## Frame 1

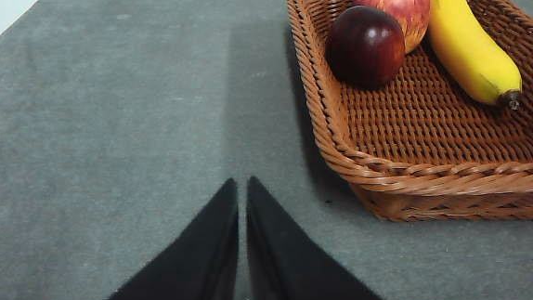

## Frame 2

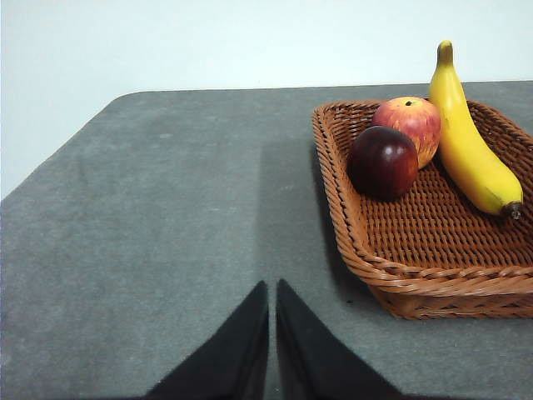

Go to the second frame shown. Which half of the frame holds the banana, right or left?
right
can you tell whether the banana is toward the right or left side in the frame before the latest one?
right
